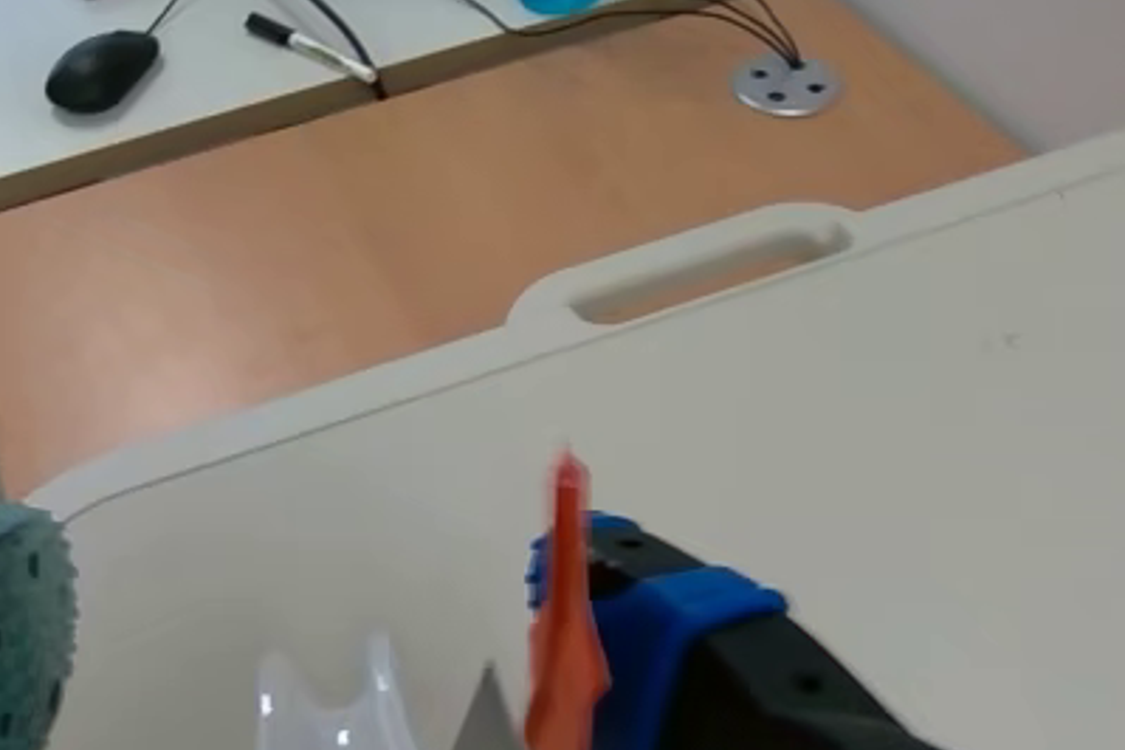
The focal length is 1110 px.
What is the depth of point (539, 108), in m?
0.786
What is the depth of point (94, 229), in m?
0.743
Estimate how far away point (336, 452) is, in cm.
33.8
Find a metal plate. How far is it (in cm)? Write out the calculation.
Pixel: (779, 88)
Endpoints: (733, 80), (842, 94)
Apparent size = √((842 - 733)² + (94 - 80)²) = 110 px
Actual size ≈ 7.6 cm
Distance = focal length × actual size / apparent size = 1110 × 7.6 / 110 = 76.7 cm
